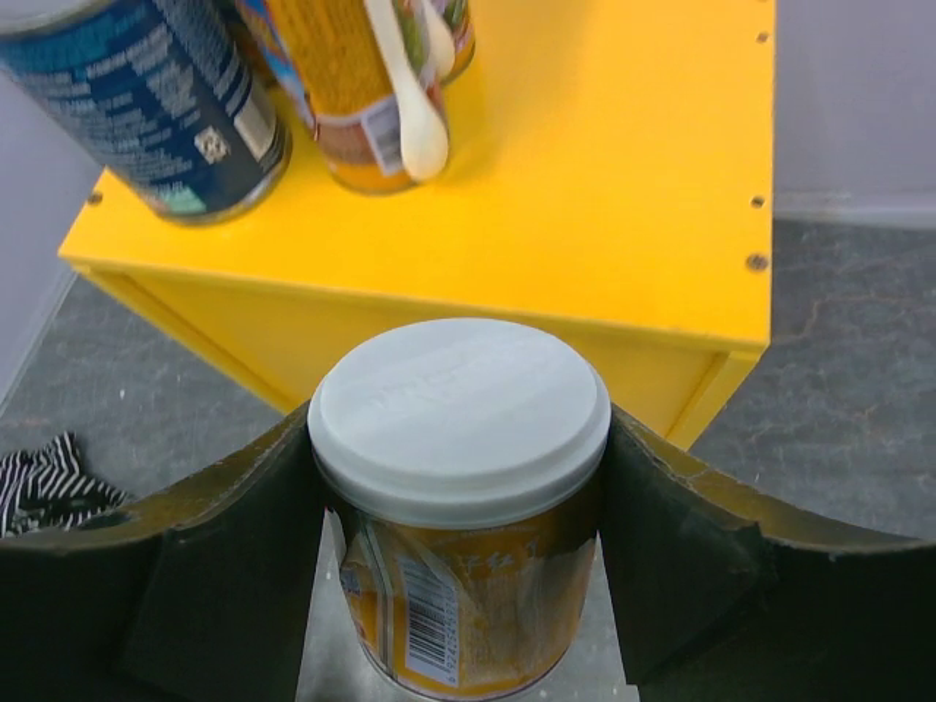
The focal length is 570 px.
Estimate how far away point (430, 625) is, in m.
0.12
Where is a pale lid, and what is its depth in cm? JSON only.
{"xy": [449, 423], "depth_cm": 10.9}
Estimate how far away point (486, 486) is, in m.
0.10
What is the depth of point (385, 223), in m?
0.27
